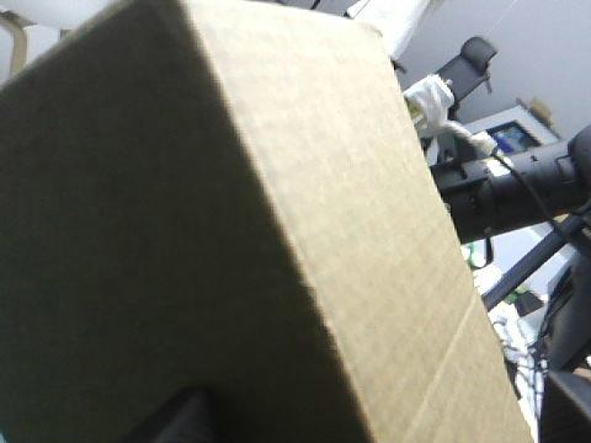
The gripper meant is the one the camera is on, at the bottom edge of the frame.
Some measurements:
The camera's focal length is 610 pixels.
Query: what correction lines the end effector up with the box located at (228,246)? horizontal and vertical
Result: Left by 3 centimeters and up by 4 centimeters.
